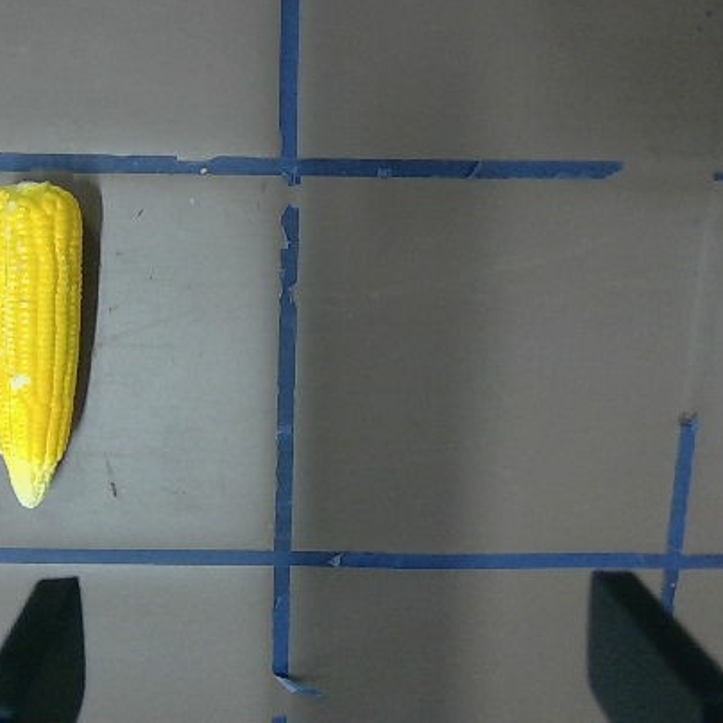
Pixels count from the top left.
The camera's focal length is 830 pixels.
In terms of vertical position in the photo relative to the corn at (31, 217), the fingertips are further down.
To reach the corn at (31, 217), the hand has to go left.
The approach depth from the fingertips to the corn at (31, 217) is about 10.6 in.
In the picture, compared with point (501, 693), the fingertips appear higher.
